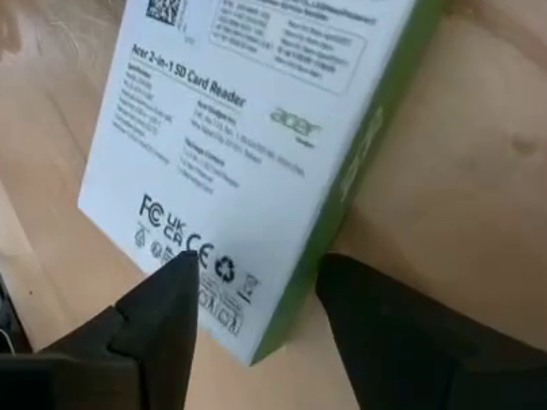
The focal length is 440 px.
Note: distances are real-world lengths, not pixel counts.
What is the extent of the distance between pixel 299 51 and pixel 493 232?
52 millimetres

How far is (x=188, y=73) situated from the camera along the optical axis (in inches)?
4.24

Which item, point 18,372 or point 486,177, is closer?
point 18,372

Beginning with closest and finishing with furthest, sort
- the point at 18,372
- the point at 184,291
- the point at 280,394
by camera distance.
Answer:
the point at 18,372 → the point at 184,291 → the point at 280,394

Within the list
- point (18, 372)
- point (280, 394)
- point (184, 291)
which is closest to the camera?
point (18, 372)

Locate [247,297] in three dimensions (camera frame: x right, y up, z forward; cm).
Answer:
(-0.6, -2.1, 10.2)

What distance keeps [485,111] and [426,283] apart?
0.115ft

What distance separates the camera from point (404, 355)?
7.4 cm

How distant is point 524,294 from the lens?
0.085m

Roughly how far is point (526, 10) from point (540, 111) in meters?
0.017

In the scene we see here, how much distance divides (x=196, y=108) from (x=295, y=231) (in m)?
0.039

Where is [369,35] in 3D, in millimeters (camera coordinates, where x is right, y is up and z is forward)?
(18, 33, 86)

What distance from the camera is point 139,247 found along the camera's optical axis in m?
0.122

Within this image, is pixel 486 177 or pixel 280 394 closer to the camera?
pixel 486 177

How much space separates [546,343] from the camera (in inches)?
3.34

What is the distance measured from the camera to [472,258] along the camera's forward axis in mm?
87

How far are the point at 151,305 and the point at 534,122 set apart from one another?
72 mm

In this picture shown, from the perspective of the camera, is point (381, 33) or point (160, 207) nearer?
point (381, 33)

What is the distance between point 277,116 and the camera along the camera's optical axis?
0.098 meters

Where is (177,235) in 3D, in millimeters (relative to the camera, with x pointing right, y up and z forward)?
(-26, -8, 116)

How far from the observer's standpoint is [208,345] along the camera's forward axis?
0.398 feet

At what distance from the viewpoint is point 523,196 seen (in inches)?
3.20
